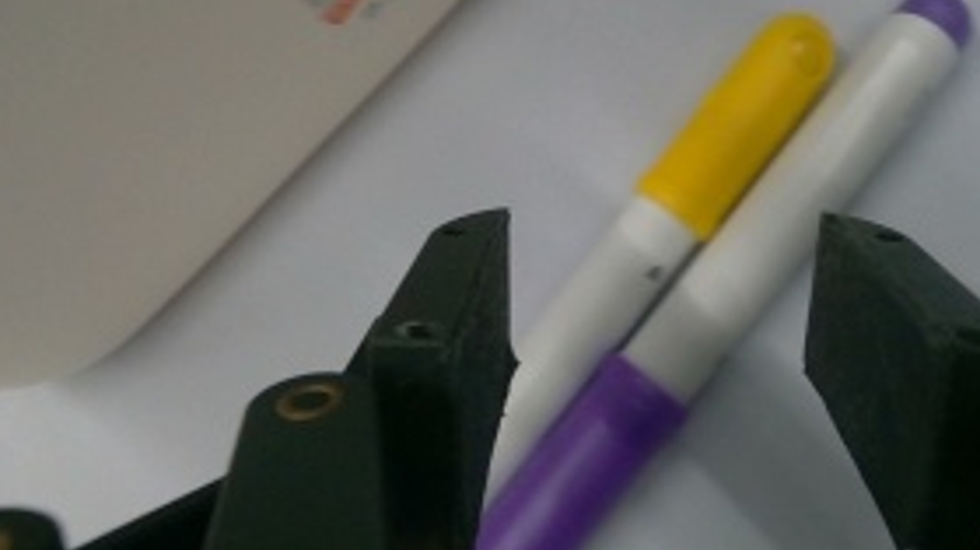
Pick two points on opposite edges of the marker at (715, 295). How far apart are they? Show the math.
Real span ≈ 1.4 cm
Endpoints: (686, 271), (751, 324)
Apparent span = √((751 − 686)² + (324 − 271)²) = 84 px
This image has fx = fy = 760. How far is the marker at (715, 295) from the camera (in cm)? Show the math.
Depth = focal length × real span ÷ apparent span = 760 × 1.4 ÷ 84 = 12.7 cm
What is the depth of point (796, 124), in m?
0.142
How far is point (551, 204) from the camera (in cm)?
15.7
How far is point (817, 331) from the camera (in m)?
0.098
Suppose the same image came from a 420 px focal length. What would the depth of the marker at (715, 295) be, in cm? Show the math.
Depth = focal length × real span ÷ apparent span = 420 × 1.4 ÷ 84 = 7.0 cm
